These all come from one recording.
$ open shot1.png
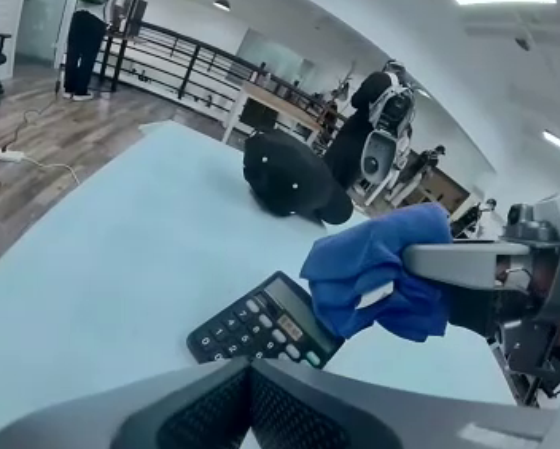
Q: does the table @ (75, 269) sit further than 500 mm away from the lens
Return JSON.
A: {"estimate": false}
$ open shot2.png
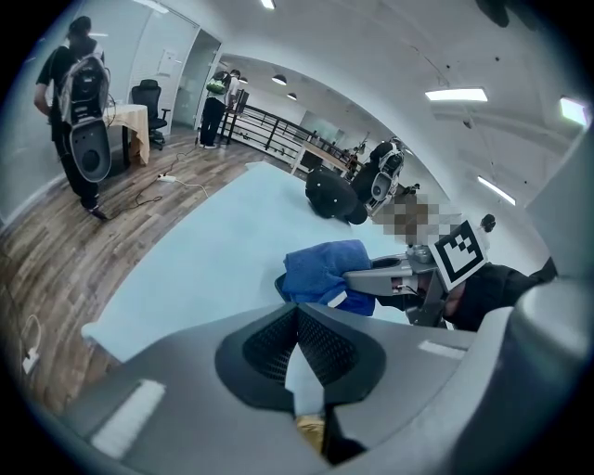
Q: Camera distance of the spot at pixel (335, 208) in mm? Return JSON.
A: {"estimate_mm": 430}
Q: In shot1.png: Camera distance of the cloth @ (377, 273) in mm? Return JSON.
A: {"estimate_mm": 210}
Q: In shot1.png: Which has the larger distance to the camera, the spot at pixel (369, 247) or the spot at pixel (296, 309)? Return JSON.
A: {"estimate": "spot at pixel (296, 309)"}
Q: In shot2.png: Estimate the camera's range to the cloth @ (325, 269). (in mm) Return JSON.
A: {"estimate_mm": 213}
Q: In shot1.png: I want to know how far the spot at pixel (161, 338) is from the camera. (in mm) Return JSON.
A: {"estimate_mm": 192}
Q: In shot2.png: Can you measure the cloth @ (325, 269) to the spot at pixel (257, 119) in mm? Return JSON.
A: {"estimate_mm": 4334}
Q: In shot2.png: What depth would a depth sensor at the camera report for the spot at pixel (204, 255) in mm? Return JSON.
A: {"estimate_mm": 203}
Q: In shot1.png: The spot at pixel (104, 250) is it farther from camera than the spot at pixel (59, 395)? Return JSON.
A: {"estimate": true}
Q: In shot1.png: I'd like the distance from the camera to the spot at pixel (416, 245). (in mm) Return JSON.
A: {"estimate_mm": 202}
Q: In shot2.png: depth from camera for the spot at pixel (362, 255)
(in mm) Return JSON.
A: {"estimate_mm": 209}
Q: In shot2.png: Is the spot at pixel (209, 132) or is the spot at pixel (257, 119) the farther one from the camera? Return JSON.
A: {"estimate": "spot at pixel (257, 119)"}
